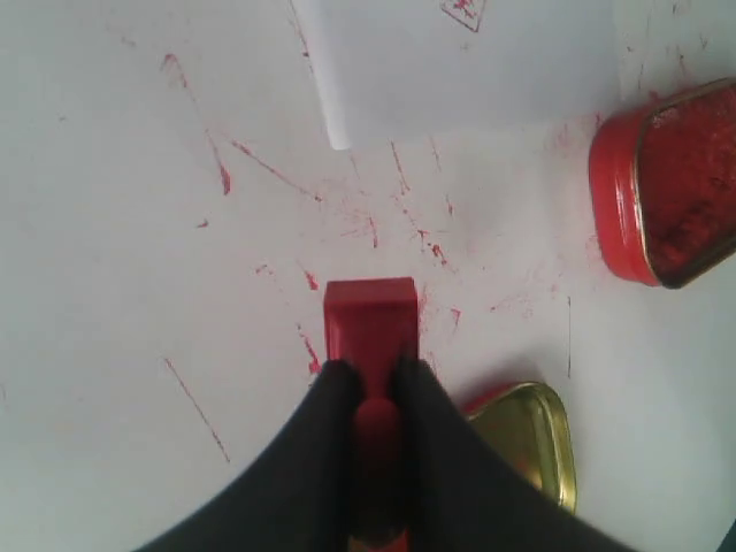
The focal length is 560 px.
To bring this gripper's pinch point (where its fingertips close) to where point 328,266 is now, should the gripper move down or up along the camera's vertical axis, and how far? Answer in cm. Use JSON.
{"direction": "up", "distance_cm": 2.7}

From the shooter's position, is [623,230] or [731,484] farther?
[731,484]

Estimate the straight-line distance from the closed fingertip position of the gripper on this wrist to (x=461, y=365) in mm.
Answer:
105

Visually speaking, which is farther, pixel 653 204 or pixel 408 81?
pixel 653 204

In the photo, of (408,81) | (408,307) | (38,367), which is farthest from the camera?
(408,81)

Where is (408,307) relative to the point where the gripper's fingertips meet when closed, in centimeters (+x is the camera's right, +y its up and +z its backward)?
(0.7, 2.0, 0.5)

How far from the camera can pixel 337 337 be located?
114 millimetres

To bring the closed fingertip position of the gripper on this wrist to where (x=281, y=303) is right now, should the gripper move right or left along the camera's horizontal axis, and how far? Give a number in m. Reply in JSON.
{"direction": "left", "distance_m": 0.028}

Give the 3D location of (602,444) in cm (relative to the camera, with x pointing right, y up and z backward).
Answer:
(11.1, -9.1, -26.9)

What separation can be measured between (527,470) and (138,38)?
217 mm

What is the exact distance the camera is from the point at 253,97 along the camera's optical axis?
0.168m

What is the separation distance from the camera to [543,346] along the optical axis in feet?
0.796

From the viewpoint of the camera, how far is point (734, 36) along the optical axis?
30.8 centimetres

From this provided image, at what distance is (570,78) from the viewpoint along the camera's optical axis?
0.786 ft

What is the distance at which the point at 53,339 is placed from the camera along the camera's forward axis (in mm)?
144

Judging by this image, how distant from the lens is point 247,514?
66 millimetres

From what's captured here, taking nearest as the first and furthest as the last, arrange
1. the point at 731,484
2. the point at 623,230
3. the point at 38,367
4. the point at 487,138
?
the point at 38,367
the point at 487,138
the point at 623,230
the point at 731,484

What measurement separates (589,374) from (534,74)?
0.445 ft

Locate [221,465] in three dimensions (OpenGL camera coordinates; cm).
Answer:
(-4.3, -6.4, -16.9)

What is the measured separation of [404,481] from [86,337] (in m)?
0.094

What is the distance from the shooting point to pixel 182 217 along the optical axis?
159 millimetres

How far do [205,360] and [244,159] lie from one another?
0.060 metres

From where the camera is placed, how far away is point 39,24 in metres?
0.139

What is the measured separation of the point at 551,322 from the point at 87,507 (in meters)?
0.183

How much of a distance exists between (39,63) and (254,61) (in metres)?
0.055

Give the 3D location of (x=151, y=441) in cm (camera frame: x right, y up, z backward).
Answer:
(-6.0, -5.3, -15.8)
